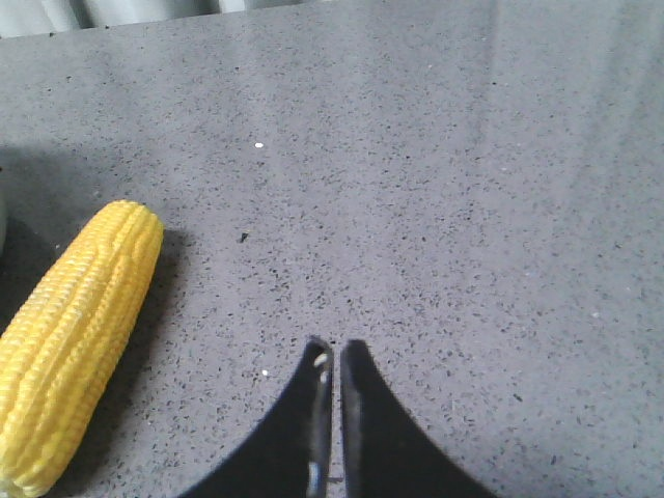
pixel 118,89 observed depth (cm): 47
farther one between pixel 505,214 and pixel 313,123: pixel 313,123
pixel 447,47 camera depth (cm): 47
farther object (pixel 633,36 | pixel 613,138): pixel 633,36
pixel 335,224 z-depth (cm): 32
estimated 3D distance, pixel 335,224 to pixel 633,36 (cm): 33
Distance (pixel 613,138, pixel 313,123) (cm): 22
